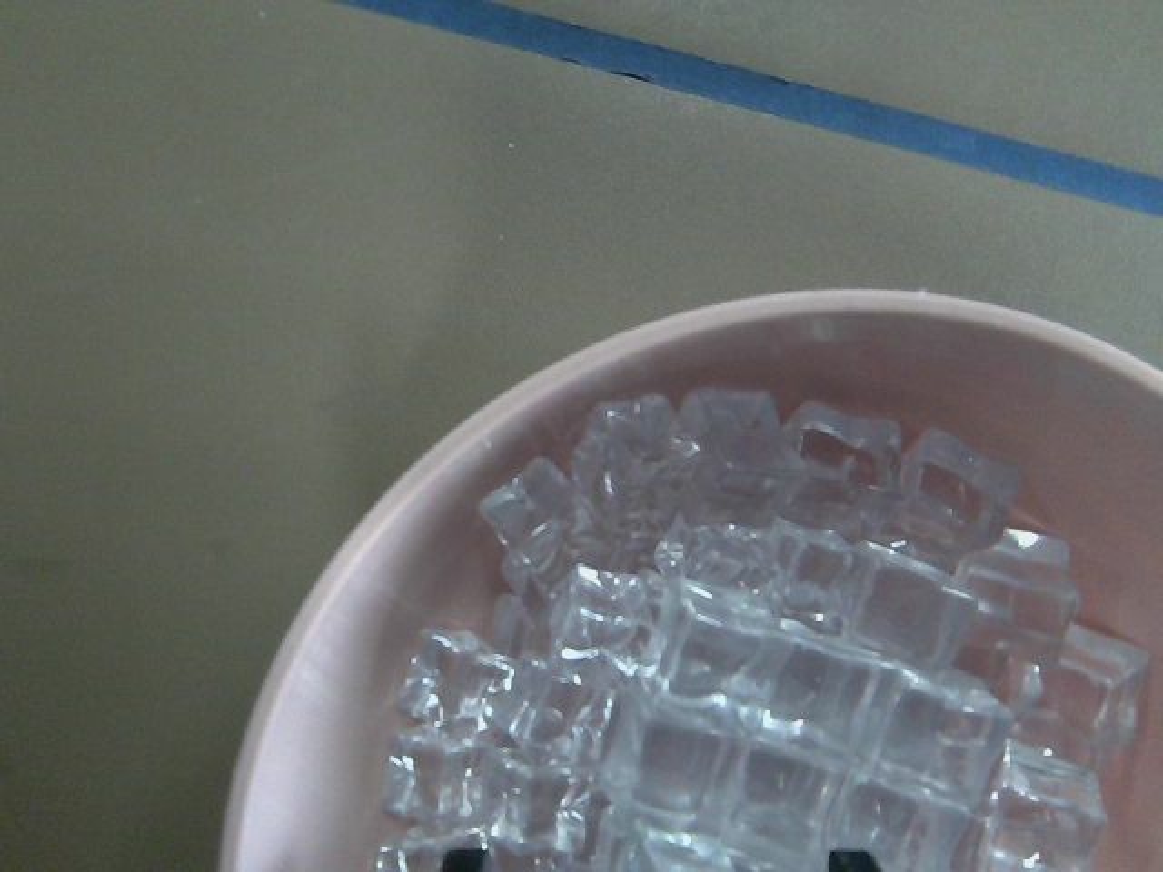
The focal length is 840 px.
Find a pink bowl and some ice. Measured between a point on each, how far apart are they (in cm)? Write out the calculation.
Pink bowl: pixel (1051, 400), depth ≈ 15.3 cm
Ice: pixel (455, 680), depth ≈ 18.7 cm
Offset across the image ≈ 12.9 cm
Depth offset = 18.7 - 15.3 = 3.4 cm
Total distance = √(offset across the image² + depth offset²) = √(12.9² + 3.4²) = 13.3 cm
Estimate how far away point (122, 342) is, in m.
0.227
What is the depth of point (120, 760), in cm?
22.9
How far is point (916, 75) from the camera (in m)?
0.228
